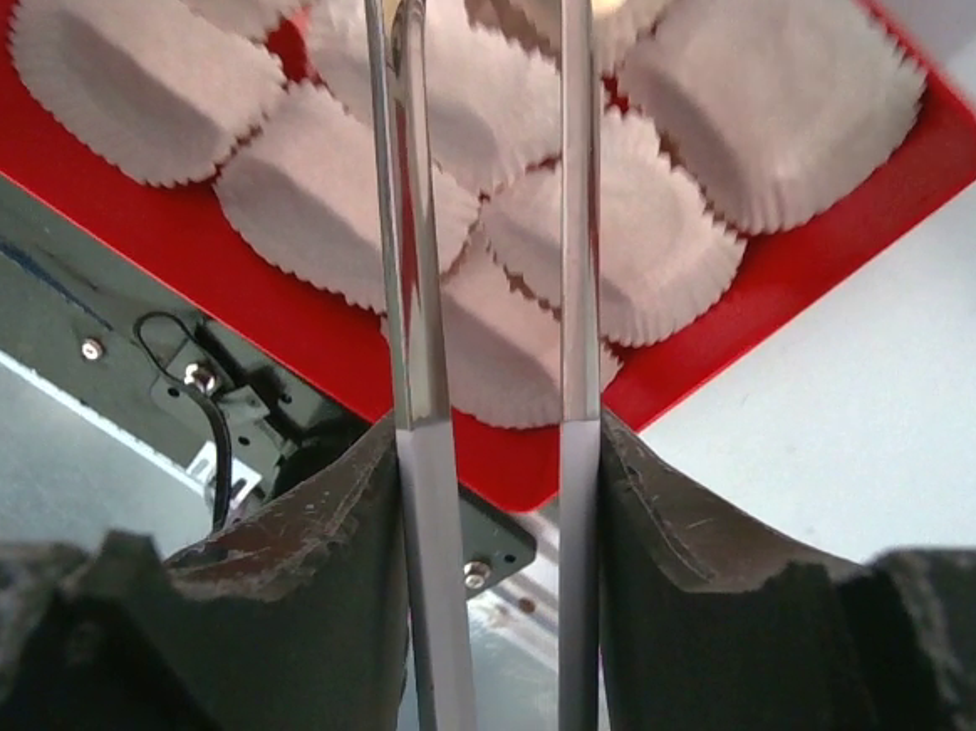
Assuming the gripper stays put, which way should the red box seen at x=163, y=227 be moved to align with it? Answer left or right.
right
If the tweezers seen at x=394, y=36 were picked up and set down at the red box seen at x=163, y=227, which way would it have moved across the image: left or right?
left
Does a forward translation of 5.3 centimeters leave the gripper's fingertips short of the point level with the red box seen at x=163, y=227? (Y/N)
Y
